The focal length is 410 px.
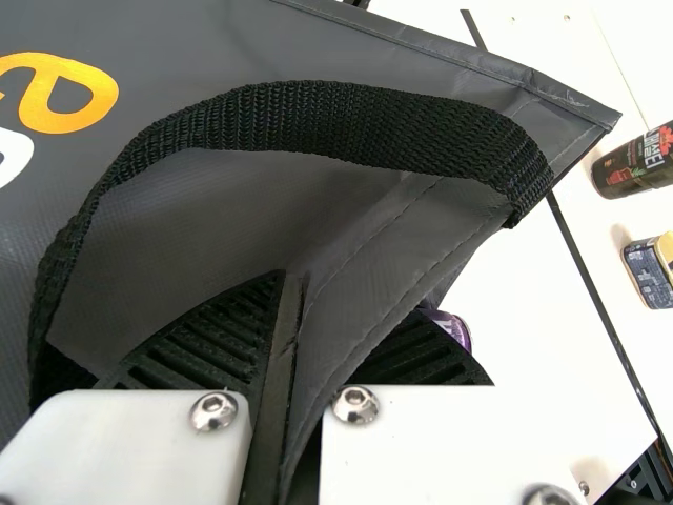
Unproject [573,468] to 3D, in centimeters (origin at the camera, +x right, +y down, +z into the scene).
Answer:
(25.1, 23.5, 42.9)

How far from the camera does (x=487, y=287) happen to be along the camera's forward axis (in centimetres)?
44.3

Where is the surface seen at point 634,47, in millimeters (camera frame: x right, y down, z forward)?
(482, -320, 657)

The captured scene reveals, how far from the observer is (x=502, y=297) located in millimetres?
447

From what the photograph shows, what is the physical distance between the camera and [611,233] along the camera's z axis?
0.553 meters

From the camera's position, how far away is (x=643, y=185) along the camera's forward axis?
0.523 m

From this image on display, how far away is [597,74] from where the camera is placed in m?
0.643

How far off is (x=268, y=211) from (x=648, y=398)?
0.554 metres

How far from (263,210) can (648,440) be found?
552mm

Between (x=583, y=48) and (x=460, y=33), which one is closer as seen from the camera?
(x=460, y=33)

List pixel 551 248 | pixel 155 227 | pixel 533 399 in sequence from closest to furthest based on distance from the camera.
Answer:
pixel 155 227, pixel 533 399, pixel 551 248

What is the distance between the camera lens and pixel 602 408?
46.6 cm

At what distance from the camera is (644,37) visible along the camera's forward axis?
650 millimetres

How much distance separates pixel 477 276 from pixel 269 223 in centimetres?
30.6

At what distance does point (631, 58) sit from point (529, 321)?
51.7 cm

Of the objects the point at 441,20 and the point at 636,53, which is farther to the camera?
the point at 636,53

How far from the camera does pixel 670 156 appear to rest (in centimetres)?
48.1
